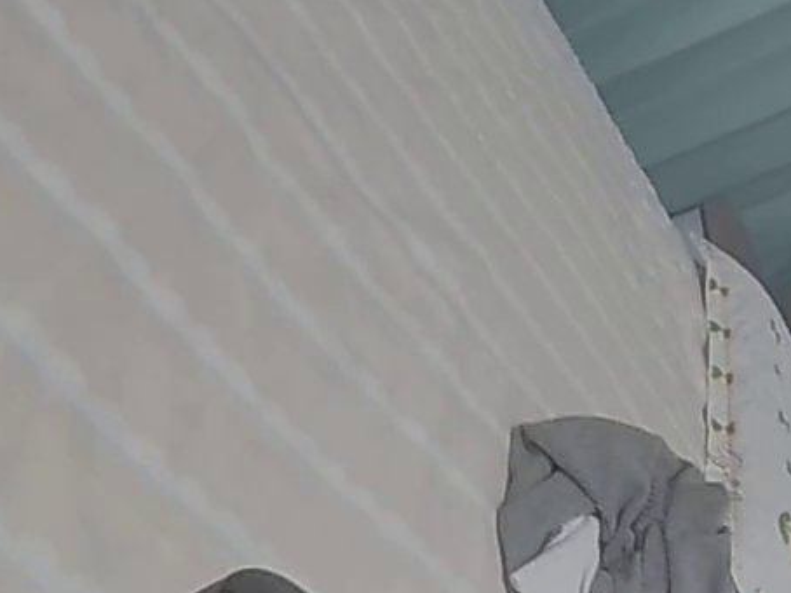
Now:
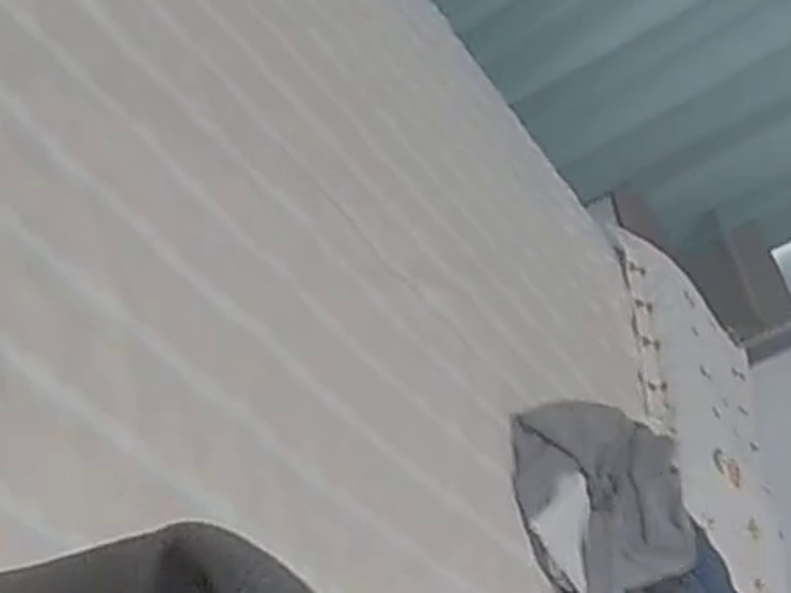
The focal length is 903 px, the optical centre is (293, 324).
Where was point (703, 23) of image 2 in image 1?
out of view
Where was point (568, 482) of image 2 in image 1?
[576, 526]
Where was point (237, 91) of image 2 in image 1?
out of view
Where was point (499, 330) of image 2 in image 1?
[518, 316]
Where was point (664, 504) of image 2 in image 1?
[703, 574]
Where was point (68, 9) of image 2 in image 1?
out of view
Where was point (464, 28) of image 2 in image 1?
out of view
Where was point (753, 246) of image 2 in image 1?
out of view
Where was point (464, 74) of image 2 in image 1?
[533, 23]
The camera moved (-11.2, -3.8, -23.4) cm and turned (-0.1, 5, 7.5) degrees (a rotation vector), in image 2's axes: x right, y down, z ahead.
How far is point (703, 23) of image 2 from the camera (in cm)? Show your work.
Same point in image 1: out of view, so can't triangulate
Depth ≈ 173.2 cm
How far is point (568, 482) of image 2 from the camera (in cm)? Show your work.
Same point in image 1: (576, 526)
Lens distortion: too large to triangulate
Depth ≈ 89.5 cm
